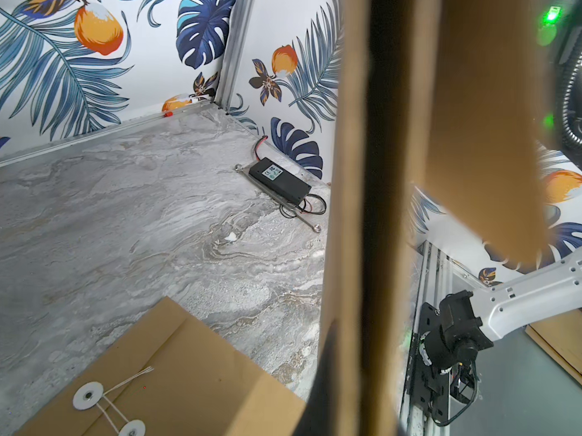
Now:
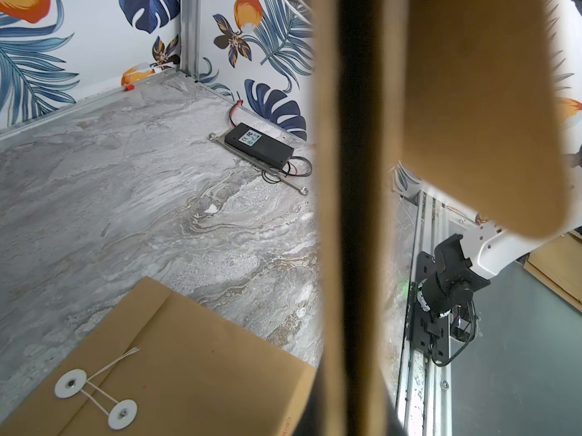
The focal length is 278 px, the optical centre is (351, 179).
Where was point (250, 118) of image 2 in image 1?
[273, 153]
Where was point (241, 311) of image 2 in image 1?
[250, 343]
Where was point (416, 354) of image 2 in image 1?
[415, 410]
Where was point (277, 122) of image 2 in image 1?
[296, 159]
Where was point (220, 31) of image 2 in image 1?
[256, 74]
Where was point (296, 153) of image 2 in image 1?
[312, 191]
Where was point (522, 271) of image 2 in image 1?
[527, 338]
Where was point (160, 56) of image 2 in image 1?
[199, 89]
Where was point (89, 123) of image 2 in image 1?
[131, 143]
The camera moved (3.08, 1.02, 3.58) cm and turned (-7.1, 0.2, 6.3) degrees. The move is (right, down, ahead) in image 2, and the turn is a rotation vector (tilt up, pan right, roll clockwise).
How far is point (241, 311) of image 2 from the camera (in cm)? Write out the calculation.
Same point in image 1: (250, 343)
Lens distortion: small, but non-square pixels can throw off triangulation
Estimated depth ≈ 40.9 cm
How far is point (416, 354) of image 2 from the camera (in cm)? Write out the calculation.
Same point in image 1: (415, 410)
Lens distortion: small, but non-square pixels can throw off triangulation
Estimated depth ≈ 47.2 cm
